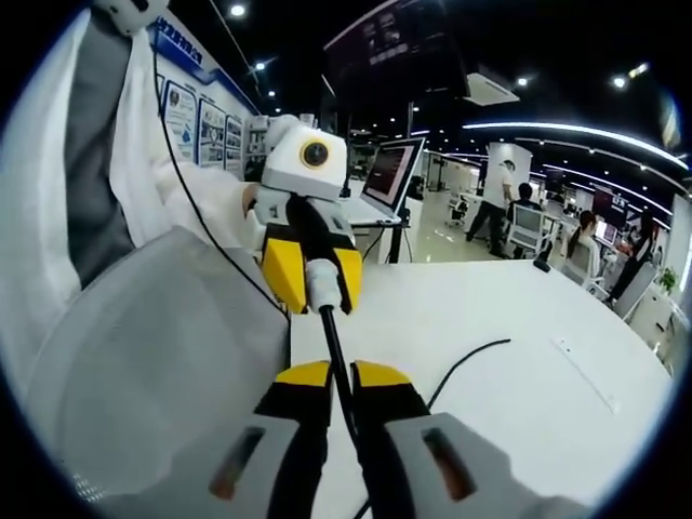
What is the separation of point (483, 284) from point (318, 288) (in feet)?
2.12

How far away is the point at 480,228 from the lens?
335.2 cm

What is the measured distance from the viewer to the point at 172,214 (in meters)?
0.21

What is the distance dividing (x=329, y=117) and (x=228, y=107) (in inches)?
97.35

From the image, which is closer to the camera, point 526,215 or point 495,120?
point 526,215

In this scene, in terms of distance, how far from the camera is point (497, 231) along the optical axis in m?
2.94

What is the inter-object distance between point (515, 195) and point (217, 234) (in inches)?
142.73

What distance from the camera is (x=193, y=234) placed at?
0.23 m

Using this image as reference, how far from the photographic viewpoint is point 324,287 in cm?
13.2

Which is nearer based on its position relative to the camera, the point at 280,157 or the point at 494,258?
the point at 280,157

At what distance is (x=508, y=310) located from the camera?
473 mm

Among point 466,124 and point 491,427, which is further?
point 466,124

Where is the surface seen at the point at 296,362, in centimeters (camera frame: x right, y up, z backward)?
(-7.9, -16.7, -33.1)

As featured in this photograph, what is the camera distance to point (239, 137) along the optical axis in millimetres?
3186

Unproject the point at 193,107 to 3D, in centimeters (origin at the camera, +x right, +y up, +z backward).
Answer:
(-163.2, 160.8, -159.6)

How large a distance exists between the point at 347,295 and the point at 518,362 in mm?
417

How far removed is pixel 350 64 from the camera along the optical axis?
60.4 cm

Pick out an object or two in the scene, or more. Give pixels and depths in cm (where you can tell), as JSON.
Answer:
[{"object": "cable", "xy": [332, 344]}, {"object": "white gland", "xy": [321, 288], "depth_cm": 13.2}]
